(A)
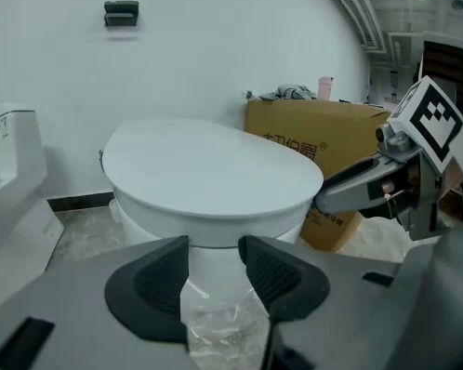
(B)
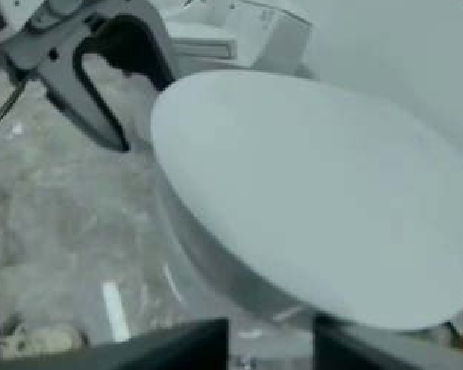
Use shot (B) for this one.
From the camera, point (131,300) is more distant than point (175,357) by 424 mm.
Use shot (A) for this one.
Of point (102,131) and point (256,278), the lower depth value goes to point (256,278).
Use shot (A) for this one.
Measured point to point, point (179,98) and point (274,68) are 787 mm apart.
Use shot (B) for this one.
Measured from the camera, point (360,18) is 690 mm away.
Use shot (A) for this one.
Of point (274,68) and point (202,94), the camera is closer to point (202,94).
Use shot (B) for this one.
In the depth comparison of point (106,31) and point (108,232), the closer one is point (106,31).
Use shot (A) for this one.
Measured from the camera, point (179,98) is 656 mm away.
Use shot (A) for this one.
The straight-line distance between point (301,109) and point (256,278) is 698 mm.
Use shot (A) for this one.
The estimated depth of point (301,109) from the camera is 564 mm.
